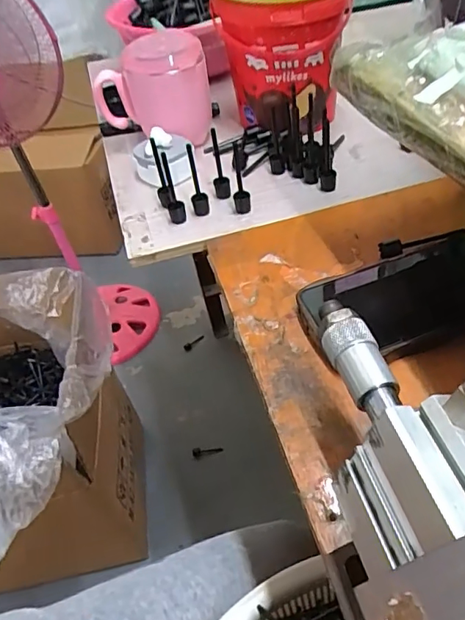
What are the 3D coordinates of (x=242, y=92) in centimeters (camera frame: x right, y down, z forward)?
(1.2, -22.1, 52.9)

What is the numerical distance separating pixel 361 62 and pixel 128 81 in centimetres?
28.5

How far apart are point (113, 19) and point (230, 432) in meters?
0.79

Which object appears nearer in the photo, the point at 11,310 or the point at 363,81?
the point at 363,81

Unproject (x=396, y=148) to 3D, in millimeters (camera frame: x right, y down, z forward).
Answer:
(167, -163, 506)

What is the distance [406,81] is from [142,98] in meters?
0.32

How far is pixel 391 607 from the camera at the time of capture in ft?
0.45

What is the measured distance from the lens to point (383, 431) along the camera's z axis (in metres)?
0.18

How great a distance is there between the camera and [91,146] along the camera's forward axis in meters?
1.59

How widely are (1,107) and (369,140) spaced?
70.2 centimetres

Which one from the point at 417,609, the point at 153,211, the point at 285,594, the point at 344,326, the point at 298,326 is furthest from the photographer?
the point at 153,211

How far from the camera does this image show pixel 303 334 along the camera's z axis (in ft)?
1.10

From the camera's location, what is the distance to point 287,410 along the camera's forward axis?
29.9 centimetres

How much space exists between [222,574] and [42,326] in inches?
21.31

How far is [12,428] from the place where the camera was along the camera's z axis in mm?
612

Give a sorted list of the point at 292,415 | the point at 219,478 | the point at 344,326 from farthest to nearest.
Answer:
the point at 219,478 > the point at 292,415 > the point at 344,326

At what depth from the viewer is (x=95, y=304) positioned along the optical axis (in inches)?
32.78

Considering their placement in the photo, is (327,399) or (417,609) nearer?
(417,609)

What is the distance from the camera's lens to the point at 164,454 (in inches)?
43.91

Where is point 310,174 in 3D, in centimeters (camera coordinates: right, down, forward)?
(7.4, -12.5, 47.1)

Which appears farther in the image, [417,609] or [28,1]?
[28,1]

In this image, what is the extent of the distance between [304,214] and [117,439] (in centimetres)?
63.9

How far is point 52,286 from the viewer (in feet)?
2.81
